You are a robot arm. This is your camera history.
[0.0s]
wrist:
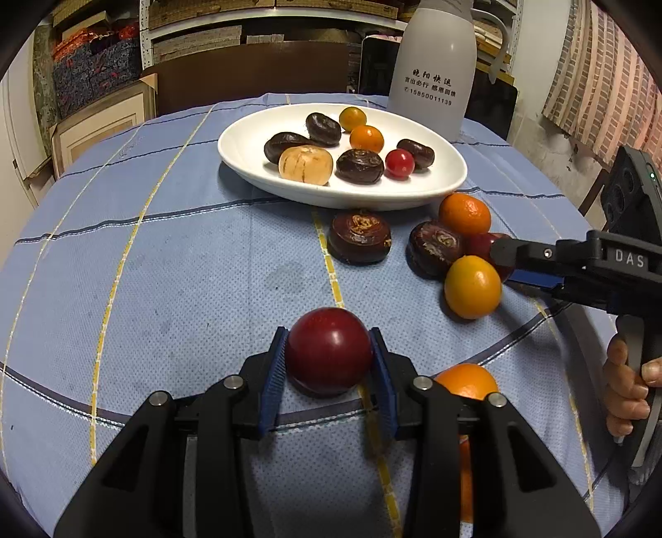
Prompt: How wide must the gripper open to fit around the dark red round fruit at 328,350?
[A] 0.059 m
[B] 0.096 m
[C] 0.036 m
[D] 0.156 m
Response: C

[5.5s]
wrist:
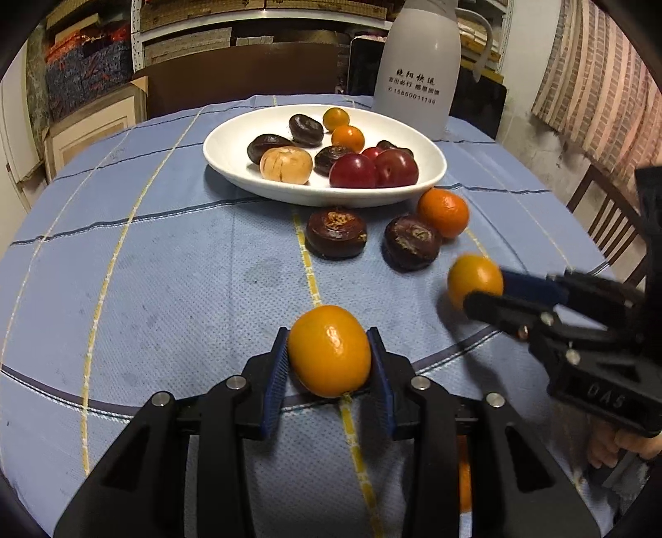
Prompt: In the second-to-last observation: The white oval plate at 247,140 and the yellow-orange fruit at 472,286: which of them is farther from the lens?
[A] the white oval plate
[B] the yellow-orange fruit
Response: A

